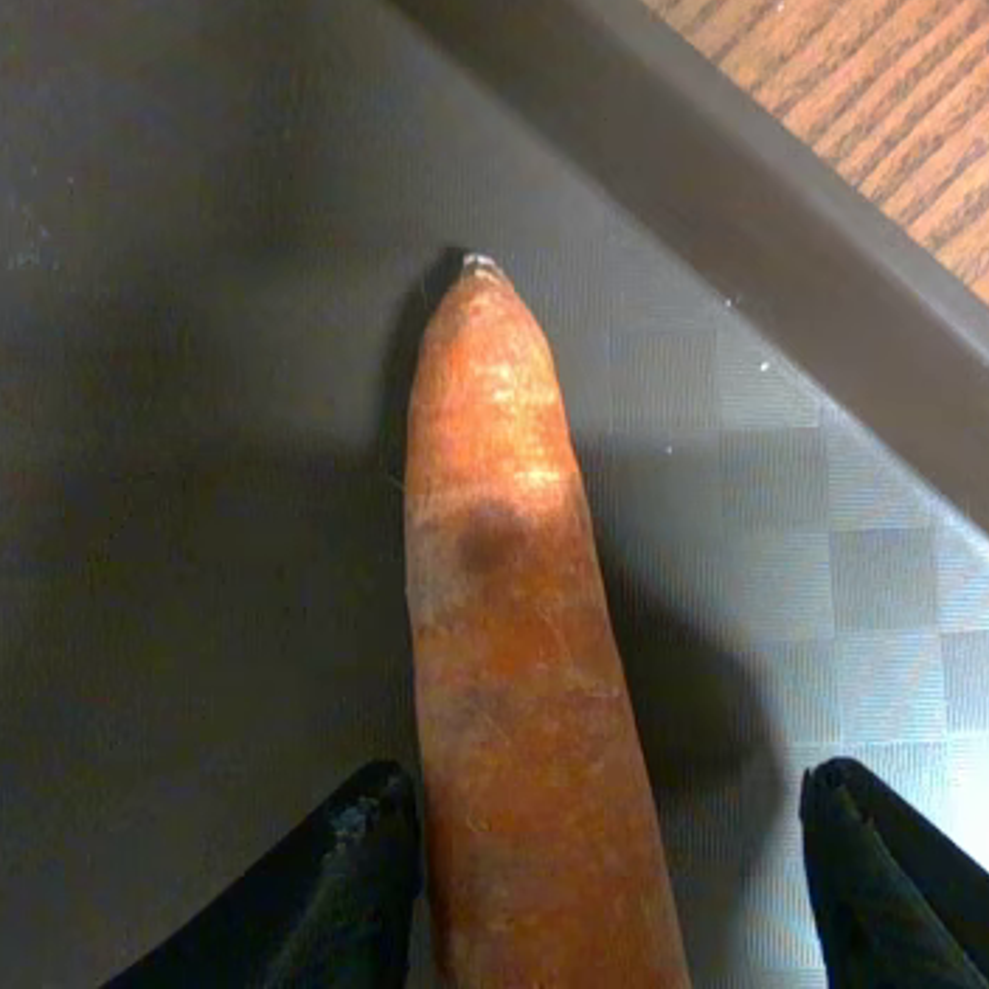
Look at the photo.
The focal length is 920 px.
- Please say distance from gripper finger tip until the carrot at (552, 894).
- 0.6 inches.
